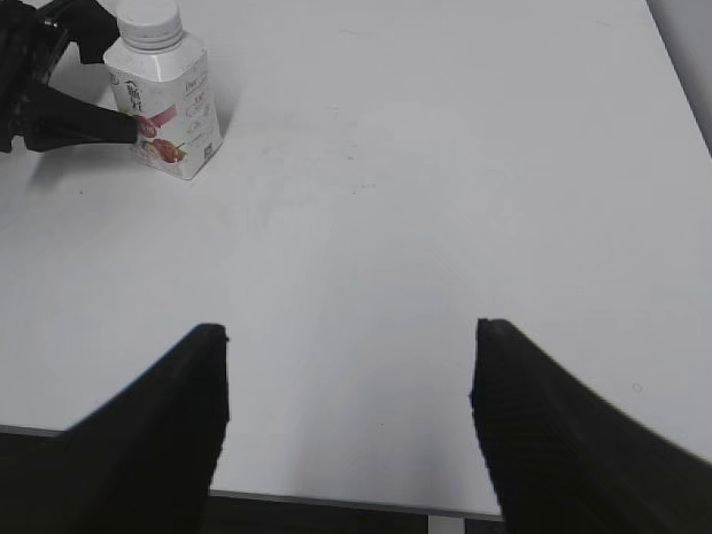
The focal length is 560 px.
the bottle at pixel (171, 101) camera distance: 15 inches
the spot at pixel (310, 441) camera distance: 14 inches
the spot at pixel (68, 420) camera distance: 14 inches
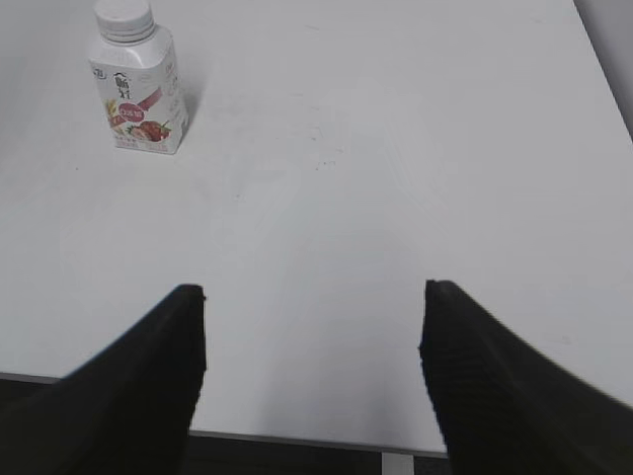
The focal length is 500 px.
the cap at pixel (123, 14) camera distance: 14 inches
the yili changqing bottle at pixel (140, 88) camera distance: 15 inches
the spot at pixel (531, 189) camera distance: 18 inches
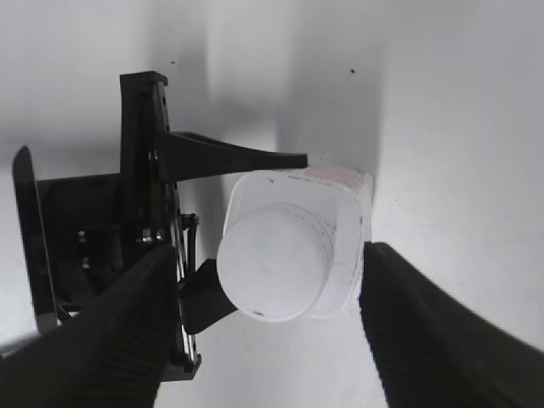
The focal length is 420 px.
the cap at pixel (274, 266) camera distance: 6 inches
the spot at pixel (167, 187) camera distance: 8 inches
the spot at pixel (335, 212) camera distance: 6 inches
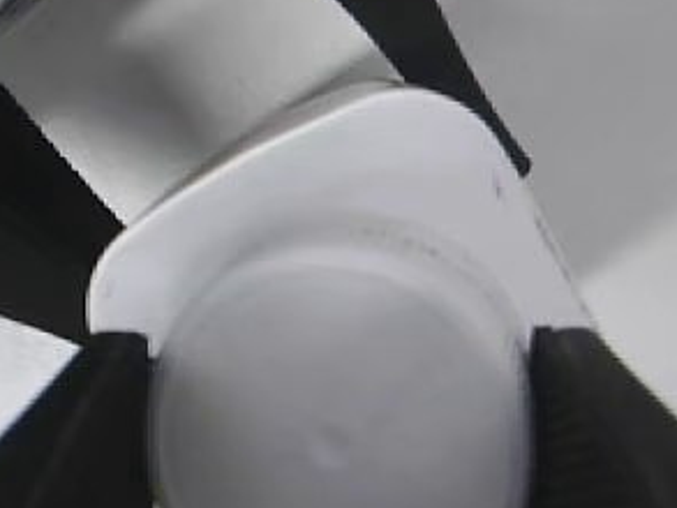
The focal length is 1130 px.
the white cap at pixel (338, 442) camera distance: 4 inches
the spot at pixel (638, 35) camera distance: 9 inches
the spot at pixel (19, 88) camera distance: 9 inches
